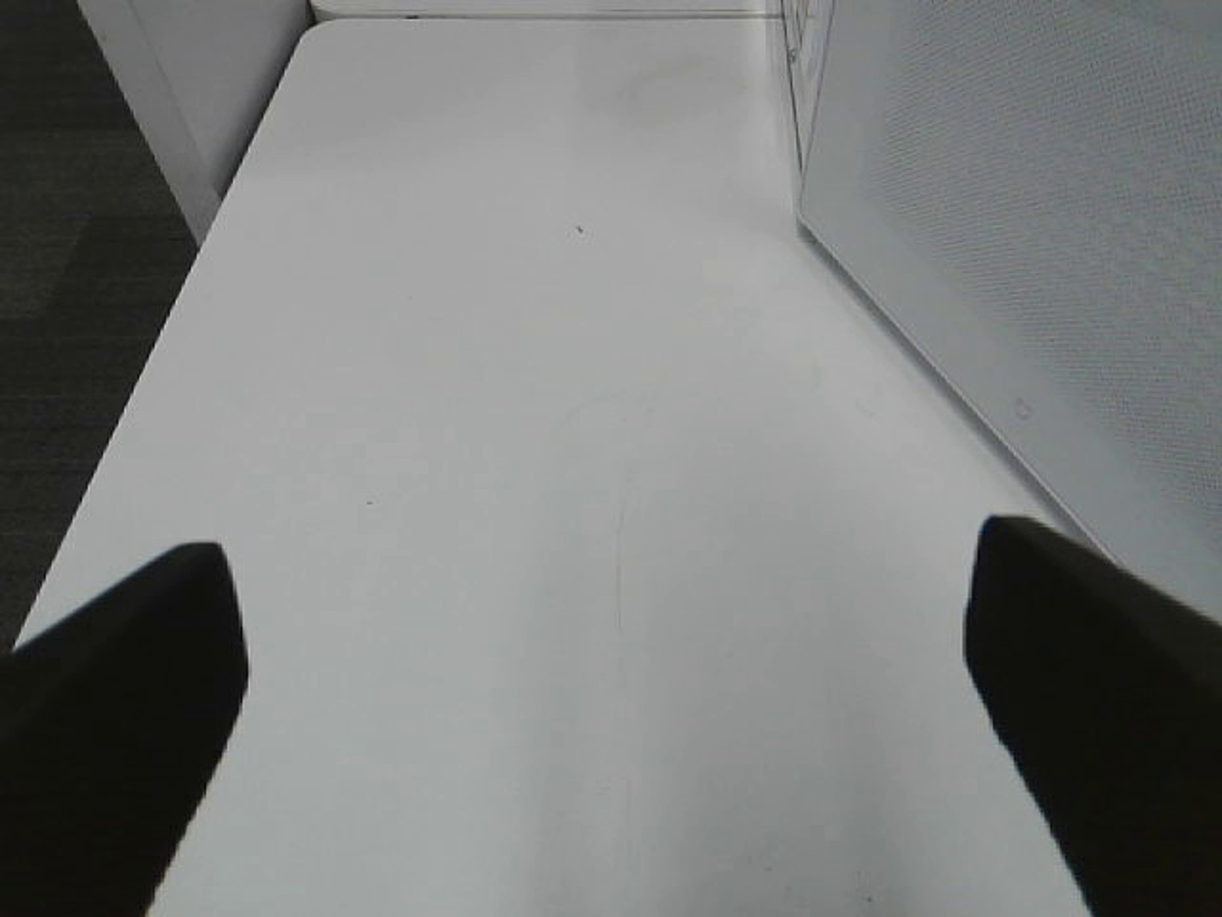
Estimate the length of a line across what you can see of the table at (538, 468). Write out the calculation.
True span ≈ 42.3 cm
Endpoints: (100, 468), (1005, 468)
Apparent span = 1005 - 100 = 905 px
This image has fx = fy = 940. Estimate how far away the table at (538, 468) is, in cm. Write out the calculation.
Distance = focal length * true span / apparent span = 940 * 42.3 / 905 = 43.9 cm
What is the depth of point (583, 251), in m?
0.538
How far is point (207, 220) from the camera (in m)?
0.614
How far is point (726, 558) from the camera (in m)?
0.408
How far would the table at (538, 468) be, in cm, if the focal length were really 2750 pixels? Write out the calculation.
Distance = focal length * true span / apparent span = 2750 * 42.3 / 905 = 128.5 cm
